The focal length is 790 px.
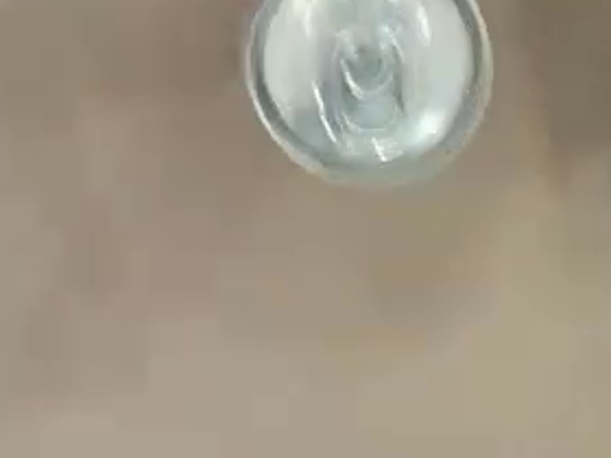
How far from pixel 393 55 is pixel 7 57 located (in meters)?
0.20

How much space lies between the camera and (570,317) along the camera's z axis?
0.34 metres

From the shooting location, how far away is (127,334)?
1.150 feet

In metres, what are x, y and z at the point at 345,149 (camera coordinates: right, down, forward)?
(0.008, -0.017, 0.171)

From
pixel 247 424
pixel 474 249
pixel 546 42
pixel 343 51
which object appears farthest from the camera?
pixel 247 424

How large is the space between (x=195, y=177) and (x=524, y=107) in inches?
5.26

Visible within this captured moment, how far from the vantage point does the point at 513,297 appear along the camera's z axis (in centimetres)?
33.7

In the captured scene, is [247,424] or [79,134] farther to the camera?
[247,424]

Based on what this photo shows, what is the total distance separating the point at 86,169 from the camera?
31.8cm

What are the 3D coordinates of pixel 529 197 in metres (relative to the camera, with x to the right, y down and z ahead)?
(0.091, -0.014, 0.317)

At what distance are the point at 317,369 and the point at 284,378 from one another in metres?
0.02

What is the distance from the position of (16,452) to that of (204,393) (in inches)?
4.38

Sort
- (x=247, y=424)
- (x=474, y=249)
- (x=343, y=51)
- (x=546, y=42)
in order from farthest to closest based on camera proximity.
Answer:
(x=247, y=424)
(x=474, y=249)
(x=546, y=42)
(x=343, y=51)

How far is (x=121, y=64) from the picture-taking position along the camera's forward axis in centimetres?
30.0

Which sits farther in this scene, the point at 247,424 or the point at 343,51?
the point at 247,424

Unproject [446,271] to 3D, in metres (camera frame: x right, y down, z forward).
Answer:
(0.060, 0.018, 0.333)

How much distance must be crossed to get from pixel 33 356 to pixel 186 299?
83 mm

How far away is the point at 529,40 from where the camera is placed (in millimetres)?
289

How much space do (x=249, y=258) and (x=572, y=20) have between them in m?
0.16

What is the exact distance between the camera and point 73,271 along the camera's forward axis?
337mm

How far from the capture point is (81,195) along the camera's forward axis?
1.060ft

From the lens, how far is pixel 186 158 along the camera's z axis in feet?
1.03
